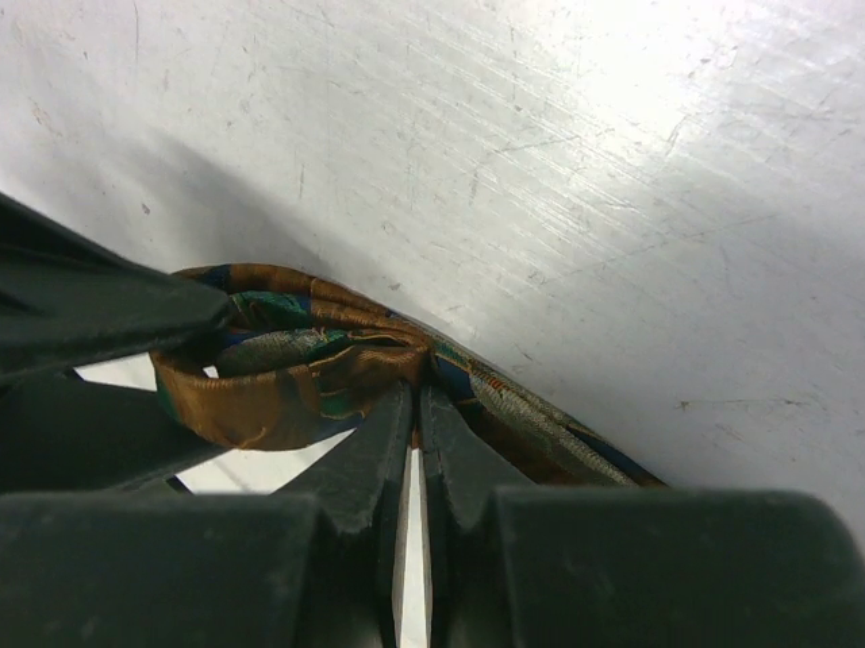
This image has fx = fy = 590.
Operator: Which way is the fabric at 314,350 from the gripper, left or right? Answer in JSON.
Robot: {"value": "left"}
